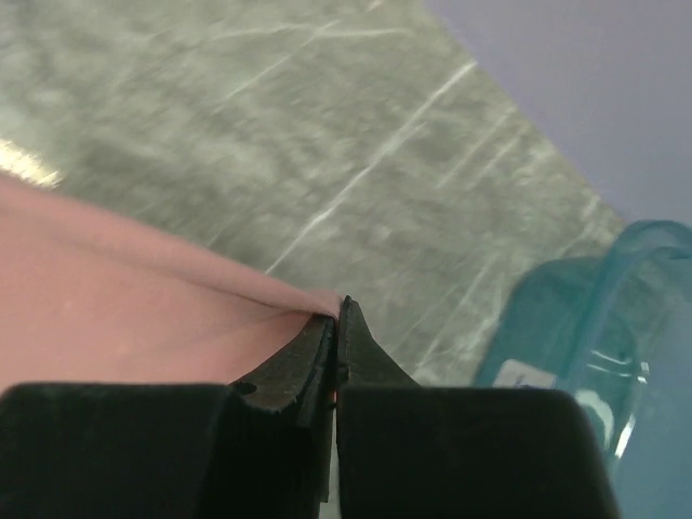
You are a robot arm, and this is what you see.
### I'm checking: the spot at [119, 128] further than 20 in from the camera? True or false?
false

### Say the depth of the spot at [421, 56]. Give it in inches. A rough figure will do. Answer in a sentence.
The camera is 10 in from the spot at [421, 56].

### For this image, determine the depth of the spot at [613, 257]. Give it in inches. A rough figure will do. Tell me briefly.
About 9 in.

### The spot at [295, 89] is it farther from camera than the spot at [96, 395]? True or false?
true

